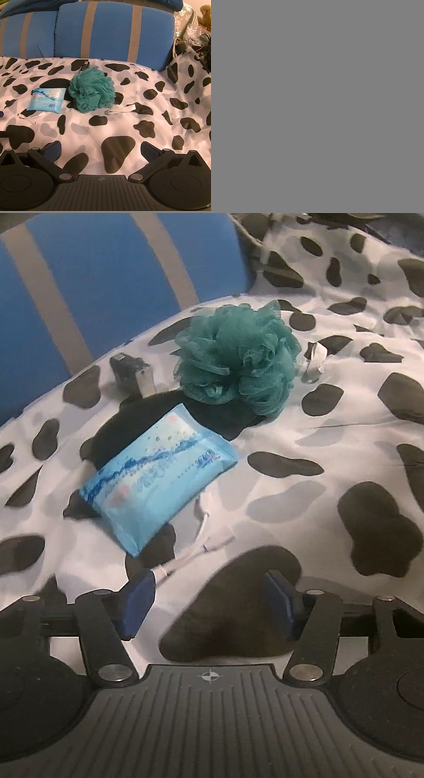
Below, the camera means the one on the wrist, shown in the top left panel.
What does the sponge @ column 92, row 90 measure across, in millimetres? 128 millimetres
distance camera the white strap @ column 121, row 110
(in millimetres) 339 millimetres
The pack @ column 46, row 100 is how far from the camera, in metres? 0.337 metres
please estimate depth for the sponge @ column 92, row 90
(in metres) 0.292 metres
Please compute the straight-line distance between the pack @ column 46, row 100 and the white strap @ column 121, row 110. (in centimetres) 22.0 centimetres
